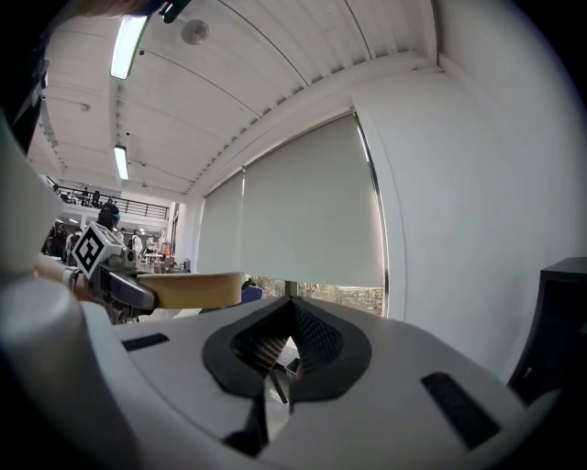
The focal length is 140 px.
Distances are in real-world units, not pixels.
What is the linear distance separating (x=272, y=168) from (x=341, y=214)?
1082 millimetres

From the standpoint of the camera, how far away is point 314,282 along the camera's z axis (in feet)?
3.815

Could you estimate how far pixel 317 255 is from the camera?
46.23 inches

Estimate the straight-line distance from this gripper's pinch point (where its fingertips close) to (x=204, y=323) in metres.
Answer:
0.065

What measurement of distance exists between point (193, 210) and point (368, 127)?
3.768 m

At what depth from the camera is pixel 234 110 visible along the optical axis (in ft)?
4.364

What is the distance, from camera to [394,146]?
0.719 meters

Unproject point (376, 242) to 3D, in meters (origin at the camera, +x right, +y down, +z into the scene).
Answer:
(0.600, 0.082, 0.914)

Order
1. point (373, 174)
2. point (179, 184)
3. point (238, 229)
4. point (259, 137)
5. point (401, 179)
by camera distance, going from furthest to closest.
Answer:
point (179, 184)
point (238, 229)
point (259, 137)
point (373, 174)
point (401, 179)

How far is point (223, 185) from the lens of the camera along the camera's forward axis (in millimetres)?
2455

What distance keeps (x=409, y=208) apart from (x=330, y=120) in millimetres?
1217

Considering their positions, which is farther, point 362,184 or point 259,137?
point 259,137

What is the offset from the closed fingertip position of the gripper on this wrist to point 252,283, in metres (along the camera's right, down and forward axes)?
(-0.529, 0.624, 1.608)

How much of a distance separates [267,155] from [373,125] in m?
1.379

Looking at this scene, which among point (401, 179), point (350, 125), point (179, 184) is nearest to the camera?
point (401, 179)

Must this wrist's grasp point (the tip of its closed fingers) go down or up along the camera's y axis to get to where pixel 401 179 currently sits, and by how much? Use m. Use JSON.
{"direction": "up", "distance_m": 0.373}

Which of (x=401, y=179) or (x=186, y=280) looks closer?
(x=186, y=280)

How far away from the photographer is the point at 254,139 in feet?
5.333

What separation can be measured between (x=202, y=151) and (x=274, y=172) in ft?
5.077

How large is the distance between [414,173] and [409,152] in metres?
0.155

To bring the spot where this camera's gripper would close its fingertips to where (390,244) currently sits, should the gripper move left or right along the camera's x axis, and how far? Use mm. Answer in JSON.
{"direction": "right", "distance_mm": 570}

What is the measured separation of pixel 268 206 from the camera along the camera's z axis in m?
1.607

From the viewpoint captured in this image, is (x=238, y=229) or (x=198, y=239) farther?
(x=198, y=239)

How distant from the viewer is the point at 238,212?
197.2cm

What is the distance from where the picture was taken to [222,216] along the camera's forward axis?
2.297 meters

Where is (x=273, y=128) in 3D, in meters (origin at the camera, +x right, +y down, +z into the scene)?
(-0.241, -1.260, 1.449)

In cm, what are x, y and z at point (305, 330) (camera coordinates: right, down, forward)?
(0.8, 6.4, 7.8)
